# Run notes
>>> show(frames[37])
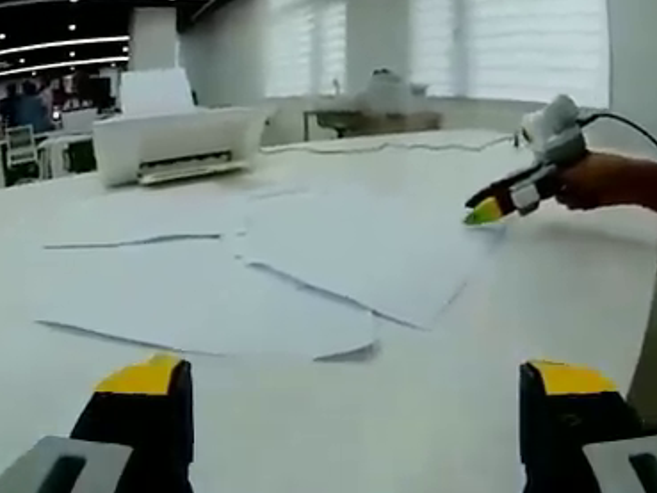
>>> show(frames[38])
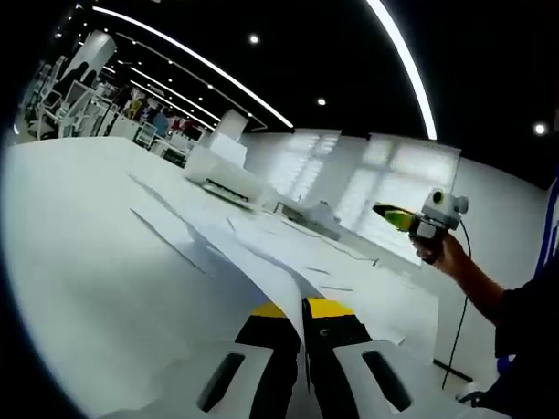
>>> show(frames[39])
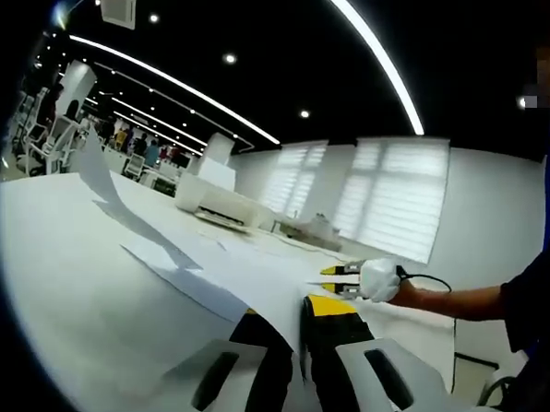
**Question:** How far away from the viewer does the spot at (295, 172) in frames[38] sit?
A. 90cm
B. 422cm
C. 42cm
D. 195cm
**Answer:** B

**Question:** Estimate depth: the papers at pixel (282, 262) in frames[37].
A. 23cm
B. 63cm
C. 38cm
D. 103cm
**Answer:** C

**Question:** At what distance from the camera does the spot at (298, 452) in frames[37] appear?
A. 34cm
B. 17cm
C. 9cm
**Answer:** B

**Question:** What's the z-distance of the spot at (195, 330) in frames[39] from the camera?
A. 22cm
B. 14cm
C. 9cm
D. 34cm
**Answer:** B

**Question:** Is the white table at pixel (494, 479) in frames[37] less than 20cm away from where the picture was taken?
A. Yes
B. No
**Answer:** A

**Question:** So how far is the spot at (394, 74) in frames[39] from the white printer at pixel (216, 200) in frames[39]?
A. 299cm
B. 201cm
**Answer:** B

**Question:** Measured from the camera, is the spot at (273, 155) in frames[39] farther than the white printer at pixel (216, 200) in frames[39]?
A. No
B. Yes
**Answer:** B

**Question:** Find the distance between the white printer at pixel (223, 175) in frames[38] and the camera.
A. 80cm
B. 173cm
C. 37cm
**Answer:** A

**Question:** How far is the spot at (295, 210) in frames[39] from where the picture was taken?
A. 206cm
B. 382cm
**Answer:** B

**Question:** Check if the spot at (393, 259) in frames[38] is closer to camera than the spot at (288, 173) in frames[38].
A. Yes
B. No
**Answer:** A

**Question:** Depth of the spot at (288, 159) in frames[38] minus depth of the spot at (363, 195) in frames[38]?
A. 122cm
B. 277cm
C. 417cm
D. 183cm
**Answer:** D

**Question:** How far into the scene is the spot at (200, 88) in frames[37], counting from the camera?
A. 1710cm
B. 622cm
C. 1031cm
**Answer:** B

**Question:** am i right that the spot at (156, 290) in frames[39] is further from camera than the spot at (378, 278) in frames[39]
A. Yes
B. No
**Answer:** B

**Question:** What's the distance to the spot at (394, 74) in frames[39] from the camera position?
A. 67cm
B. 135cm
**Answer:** B

